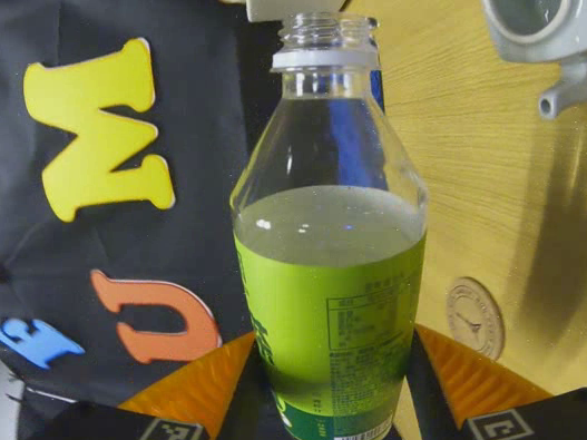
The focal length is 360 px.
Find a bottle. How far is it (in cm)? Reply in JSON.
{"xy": [326, 196], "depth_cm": 9.2}
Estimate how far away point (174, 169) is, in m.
0.57
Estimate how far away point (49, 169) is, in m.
0.53
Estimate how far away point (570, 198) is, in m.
0.16
